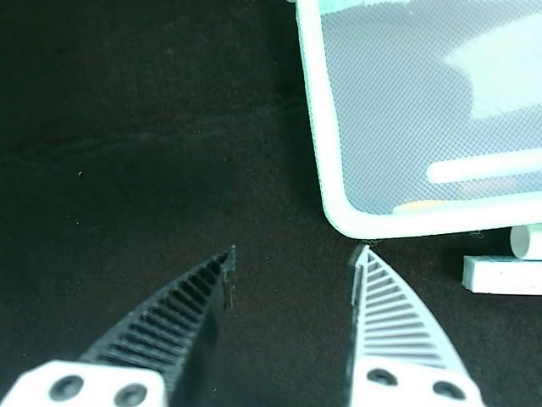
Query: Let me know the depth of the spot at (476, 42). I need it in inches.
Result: About 7.3 in
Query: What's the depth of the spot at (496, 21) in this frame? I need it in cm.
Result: About 18.5 cm
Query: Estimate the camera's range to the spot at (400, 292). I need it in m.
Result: About 0.105 m
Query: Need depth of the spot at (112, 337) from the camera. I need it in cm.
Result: About 8.9 cm
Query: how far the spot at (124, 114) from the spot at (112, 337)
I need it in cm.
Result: About 13.9 cm
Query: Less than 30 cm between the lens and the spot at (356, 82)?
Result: Yes
